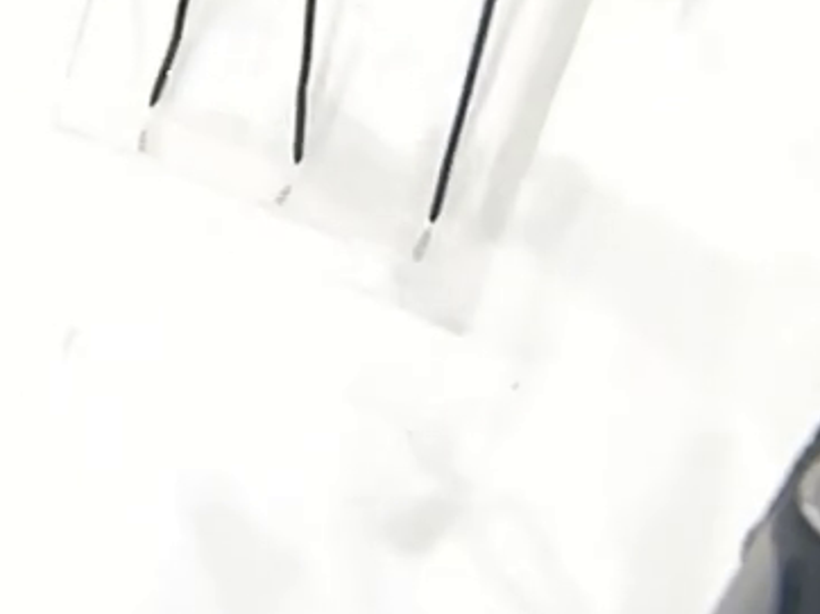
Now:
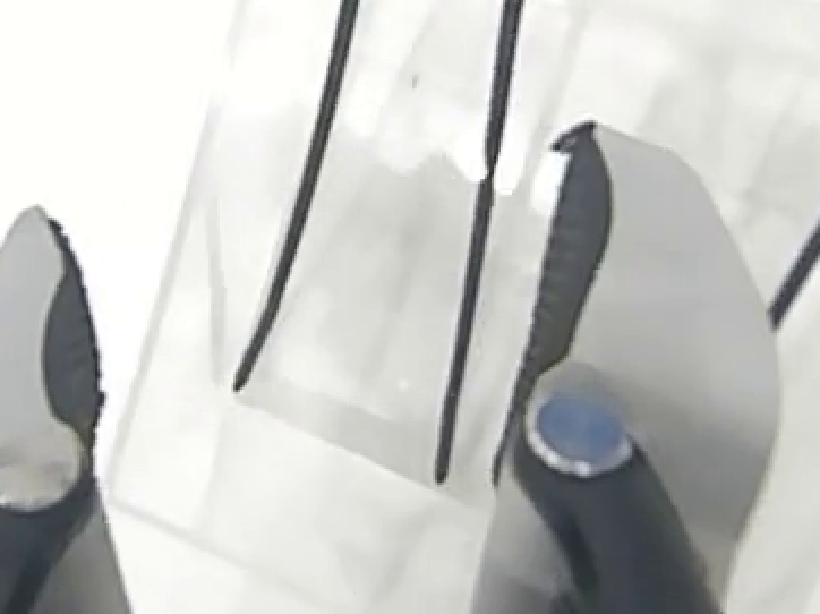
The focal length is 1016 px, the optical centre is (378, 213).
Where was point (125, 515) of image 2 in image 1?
[62, 211]
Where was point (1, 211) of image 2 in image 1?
out of view
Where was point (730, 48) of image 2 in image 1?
out of view
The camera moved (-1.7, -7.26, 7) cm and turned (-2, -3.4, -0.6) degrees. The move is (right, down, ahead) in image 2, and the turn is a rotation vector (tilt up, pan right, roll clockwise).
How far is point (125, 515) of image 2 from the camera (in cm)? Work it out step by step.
Same point in image 1: (62, 211)
Lens distortion: small
Corrected for the turn = (62, 211) rotated by (2, 3.4, 0.6) degrees = (127, 173)
Shift in y = 173 − 515 = -342 px
Pixels from centre = 173 − 213 = -40 px
Depth = (focal length × move down − pixels from centre × move ahead) ÷ shift = (1016 × (-7.26) − (-40) × 7) ÷ (-342) = (-7376.16 − (-280)) ÷ (-342) = -7096.16 ÷ (-342) = 20.7 cm
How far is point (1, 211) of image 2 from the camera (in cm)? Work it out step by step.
Same point in image 1: out of view, so can't triangulate
Depth by eye ≈ 19.7 cm
